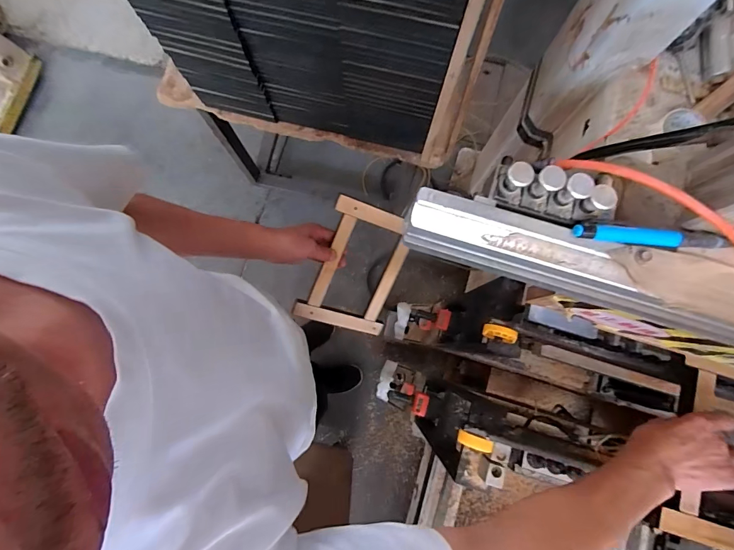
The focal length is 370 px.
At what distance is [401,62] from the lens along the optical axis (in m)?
0.64

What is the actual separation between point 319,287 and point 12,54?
2451 millimetres

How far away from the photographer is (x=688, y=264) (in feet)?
0.96

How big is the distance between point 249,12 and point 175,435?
0.68 meters

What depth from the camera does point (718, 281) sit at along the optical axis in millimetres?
292

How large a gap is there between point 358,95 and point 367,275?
941mm

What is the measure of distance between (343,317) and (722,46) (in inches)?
34.91

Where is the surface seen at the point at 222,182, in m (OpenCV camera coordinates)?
(-0.674, -0.432, 1.740)

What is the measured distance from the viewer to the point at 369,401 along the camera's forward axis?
151.7 cm

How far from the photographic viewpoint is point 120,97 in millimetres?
2032

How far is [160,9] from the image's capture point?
2.147 ft

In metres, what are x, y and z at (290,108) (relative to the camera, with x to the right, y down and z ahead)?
(-0.182, -0.397, 0.887)

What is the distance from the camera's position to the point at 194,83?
2.880ft

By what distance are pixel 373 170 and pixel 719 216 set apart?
1.59 m

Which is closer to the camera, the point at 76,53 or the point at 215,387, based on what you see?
the point at 215,387

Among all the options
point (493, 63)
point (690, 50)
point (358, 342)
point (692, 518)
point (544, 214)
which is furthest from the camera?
point (493, 63)

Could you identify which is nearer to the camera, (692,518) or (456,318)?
(692,518)

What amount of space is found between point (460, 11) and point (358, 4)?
0.487ft

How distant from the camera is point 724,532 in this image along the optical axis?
0.47m

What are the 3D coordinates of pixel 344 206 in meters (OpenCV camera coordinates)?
(-0.039, -0.118, 0.636)

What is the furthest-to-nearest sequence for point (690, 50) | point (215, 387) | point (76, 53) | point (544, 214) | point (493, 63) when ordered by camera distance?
point (76, 53)
point (493, 63)
point (690, 50)
point (544, 214)
point (215, 387)

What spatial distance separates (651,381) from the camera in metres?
0.68
